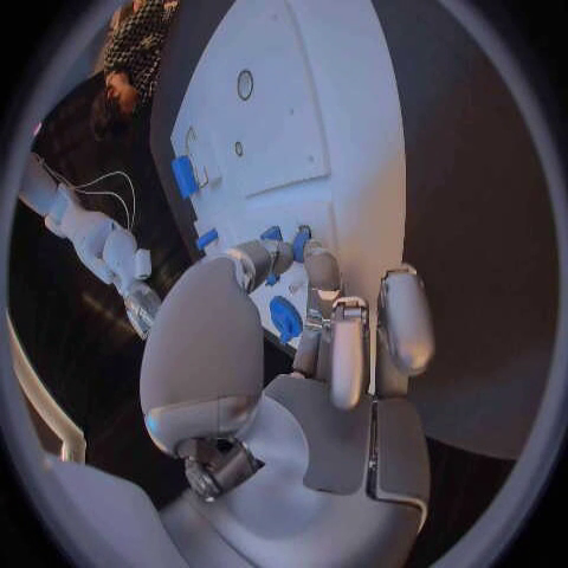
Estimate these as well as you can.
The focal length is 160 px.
The depth of the peg at pixel (272, 233) is 5.9 inches.
The straight-line distance between the spot at pixel (245, 135) and the peg at pixel (272, 233) is 3.1 inches.
Looking at the spot at pixel (265, 121) and the spot at pixel (223, 168), the camera sits closer to the spot at pixel (265, 121).
When the spot at pixel (245, 135) and the spot at pixel (282, 114) are compared by distance to the camera, the closer is the spot at pixel (282, 114).
The camera is separated from the spot at pixel (220, 148) by 6.0 inches.
Straight-line distance, the spot at pixel (265, 121) to the spot at pixel (282, 114): 0.7 inches.
From the look of it, the spot at pixel (303, 173) is 4.2 inches from the camera.
The distance from the spot at pixel (303, 173) to the spot at pixel (220, 148) is 4.5 inches.
